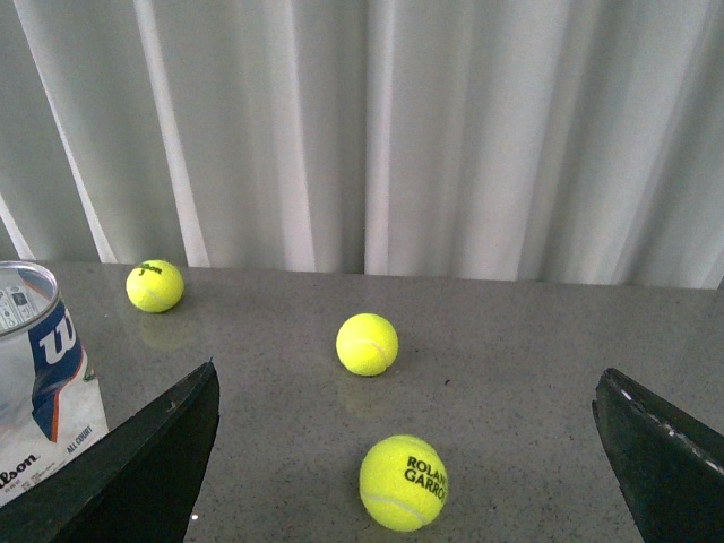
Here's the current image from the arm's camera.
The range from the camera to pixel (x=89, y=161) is 24 in.
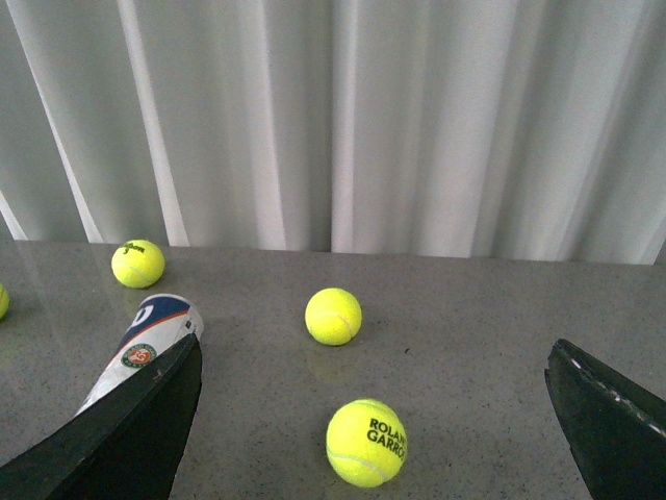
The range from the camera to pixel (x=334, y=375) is 18 in.
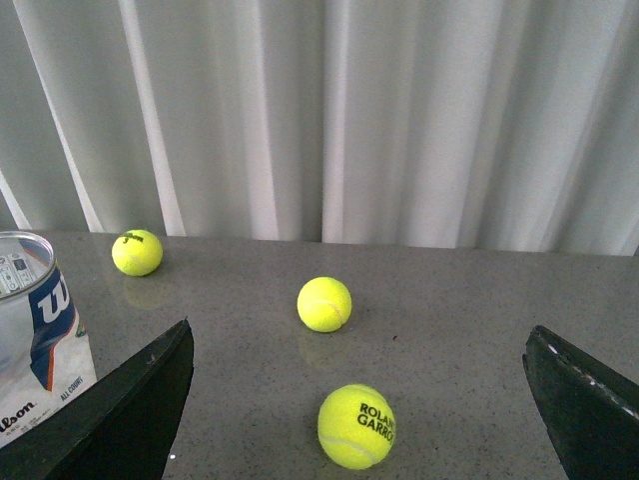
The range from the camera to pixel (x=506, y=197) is 26 in.
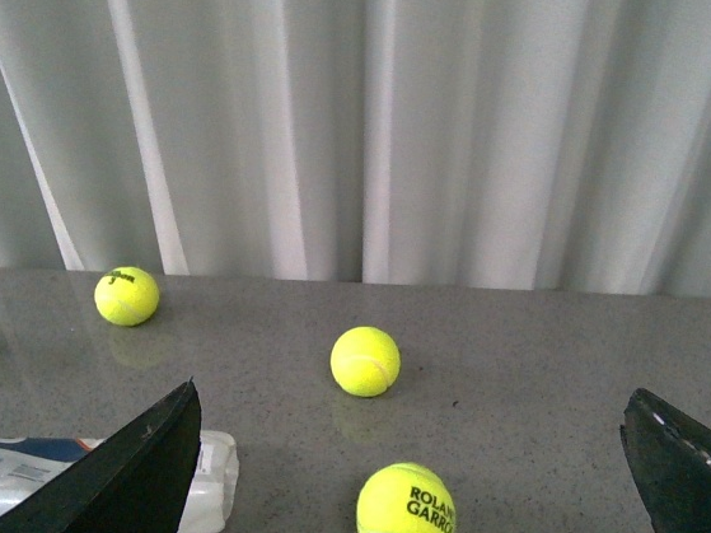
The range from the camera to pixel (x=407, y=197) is 25 in.
